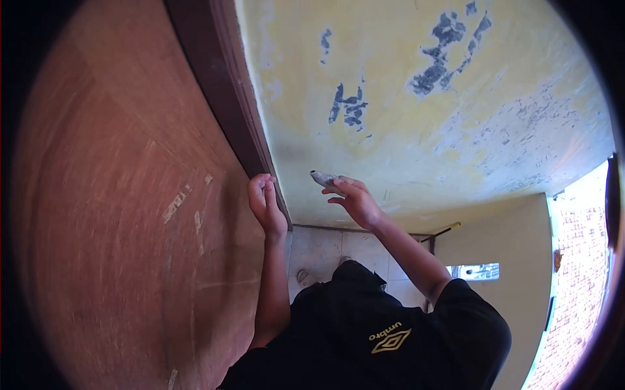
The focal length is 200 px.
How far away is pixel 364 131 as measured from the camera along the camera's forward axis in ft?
1.375

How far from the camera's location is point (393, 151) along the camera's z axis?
482 mm

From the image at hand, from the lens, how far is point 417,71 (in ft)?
0.794

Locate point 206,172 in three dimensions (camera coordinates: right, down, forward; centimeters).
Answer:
(-19.8, -5.4, 32.2)

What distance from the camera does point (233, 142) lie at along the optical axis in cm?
41.1

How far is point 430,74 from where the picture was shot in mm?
237

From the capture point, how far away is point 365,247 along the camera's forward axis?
1.504 m

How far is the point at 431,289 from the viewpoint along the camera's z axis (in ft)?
1.191

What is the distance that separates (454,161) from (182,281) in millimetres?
692

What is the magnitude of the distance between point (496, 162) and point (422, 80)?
1.348 feet

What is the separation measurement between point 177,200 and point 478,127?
59.2 cm

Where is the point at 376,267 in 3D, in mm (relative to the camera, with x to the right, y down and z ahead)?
(469, 501, 1437)

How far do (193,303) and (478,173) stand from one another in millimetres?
828

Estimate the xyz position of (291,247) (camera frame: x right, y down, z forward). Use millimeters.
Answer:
(-184, 330, 1459)

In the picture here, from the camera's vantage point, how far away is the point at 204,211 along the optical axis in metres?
0.331

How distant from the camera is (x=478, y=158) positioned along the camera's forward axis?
42.4 centimetres

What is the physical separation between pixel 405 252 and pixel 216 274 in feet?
1.383
